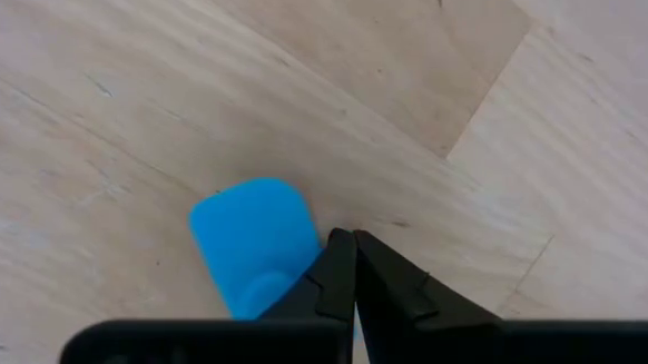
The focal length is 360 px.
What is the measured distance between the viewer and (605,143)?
10.1 centimetres

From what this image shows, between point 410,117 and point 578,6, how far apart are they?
4.7 cm

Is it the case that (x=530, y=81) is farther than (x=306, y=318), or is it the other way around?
(x=530, y=81)

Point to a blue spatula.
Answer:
[254,249]

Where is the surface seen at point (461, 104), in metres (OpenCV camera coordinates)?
(0.034, -0.019, 0.090)

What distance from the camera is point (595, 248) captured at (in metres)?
0.109

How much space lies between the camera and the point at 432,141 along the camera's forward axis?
96 millimetres

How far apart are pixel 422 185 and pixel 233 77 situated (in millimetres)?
58

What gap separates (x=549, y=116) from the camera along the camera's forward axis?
0.093m

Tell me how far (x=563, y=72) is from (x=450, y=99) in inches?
1.15

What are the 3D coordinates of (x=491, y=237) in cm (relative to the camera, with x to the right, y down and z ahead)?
(4.5, 1.5, 9.7)

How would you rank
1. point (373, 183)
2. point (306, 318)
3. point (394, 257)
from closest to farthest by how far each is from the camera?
point (306, 318) < point (394, 257) < point (373, 183)

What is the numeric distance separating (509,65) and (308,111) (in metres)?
0.051

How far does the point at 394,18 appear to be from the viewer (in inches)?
3.66

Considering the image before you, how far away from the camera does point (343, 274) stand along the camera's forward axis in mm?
75

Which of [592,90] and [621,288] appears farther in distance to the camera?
[621,288]

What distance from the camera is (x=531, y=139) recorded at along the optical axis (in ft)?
0.304

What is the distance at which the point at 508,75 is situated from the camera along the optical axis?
8.7cm
